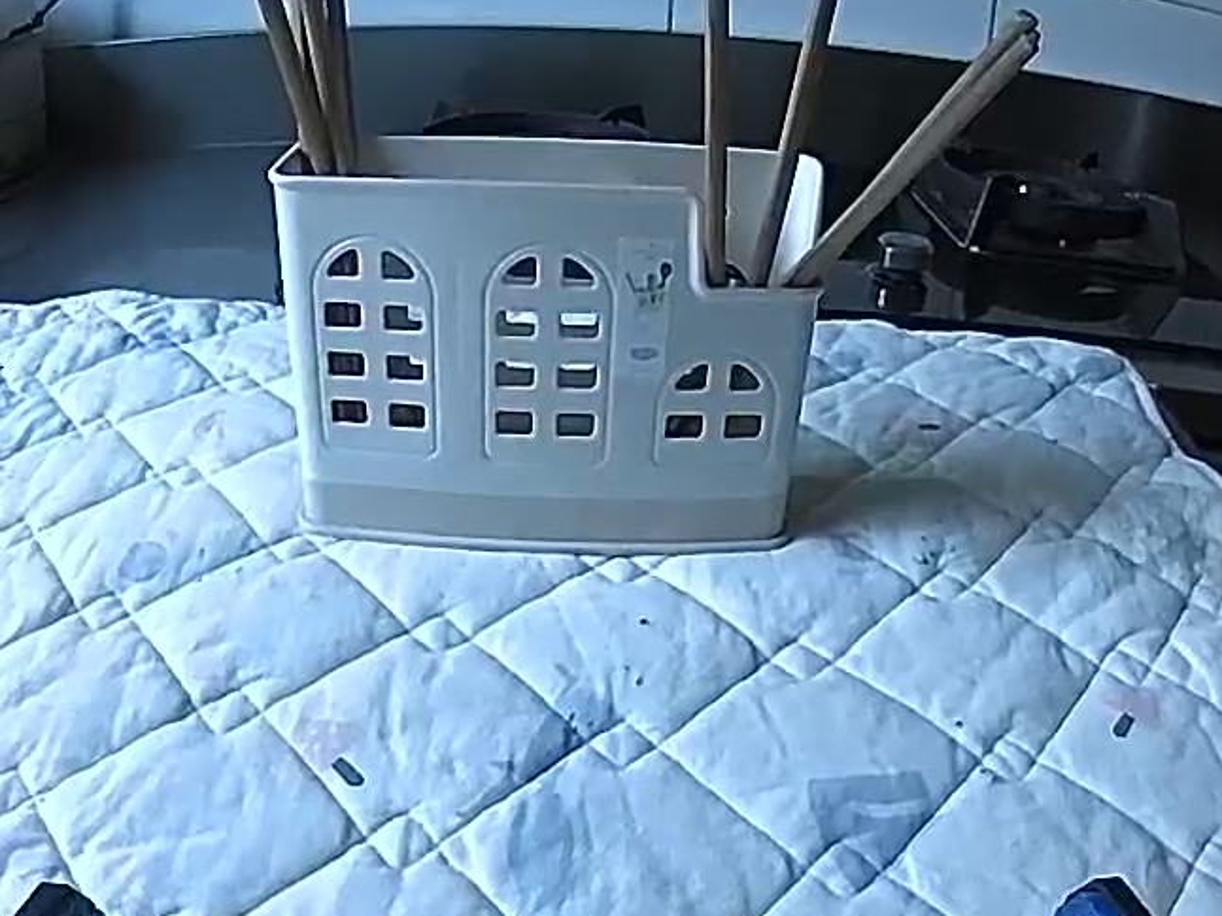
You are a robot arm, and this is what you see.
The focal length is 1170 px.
check: width of the white utensil holder < 4.5 inches?
Answer: nope
In the actual world, the gas stove seen at (x=988, y=240) is how far from the white utensil holder seen at (x=516, y=361) in inches? Number only.
Answer: 23.3
